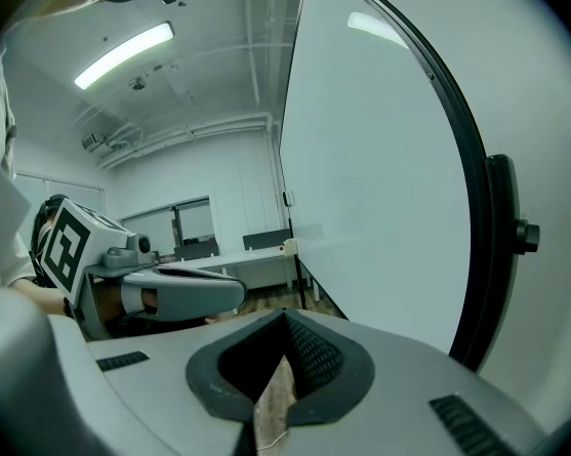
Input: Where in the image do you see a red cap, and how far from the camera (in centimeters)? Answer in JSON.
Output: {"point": null, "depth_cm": null}
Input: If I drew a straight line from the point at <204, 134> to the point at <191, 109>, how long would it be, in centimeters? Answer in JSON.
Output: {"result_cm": 79}
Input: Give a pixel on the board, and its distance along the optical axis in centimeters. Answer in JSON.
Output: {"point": [373, 174], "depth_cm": 24}
